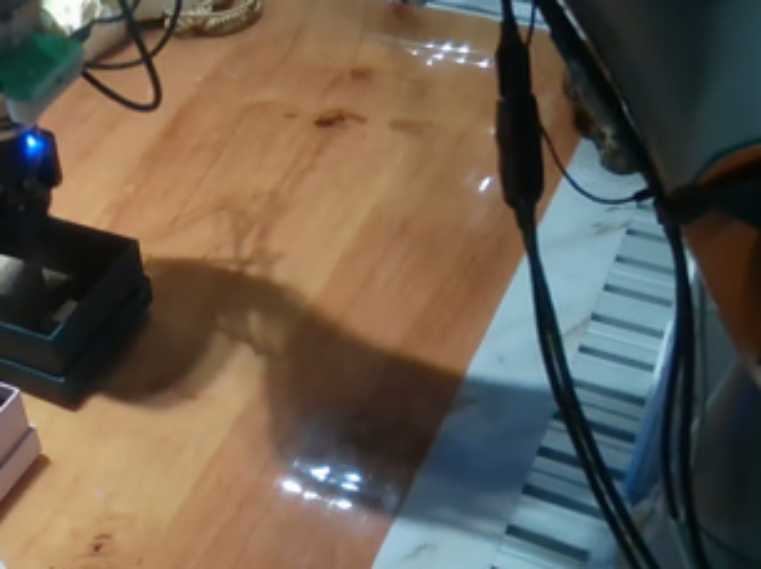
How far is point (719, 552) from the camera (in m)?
0.675
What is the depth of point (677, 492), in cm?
69.9
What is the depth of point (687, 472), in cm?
69.5
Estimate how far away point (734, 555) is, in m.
0.668
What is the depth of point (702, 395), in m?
0.706
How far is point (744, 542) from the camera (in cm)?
66.3
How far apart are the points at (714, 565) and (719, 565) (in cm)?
0.3
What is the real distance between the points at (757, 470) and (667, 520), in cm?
6.4
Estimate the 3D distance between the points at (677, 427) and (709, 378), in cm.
3.6
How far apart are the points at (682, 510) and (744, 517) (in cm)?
3.9
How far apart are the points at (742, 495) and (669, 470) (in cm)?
5.2
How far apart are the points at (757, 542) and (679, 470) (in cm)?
6.4
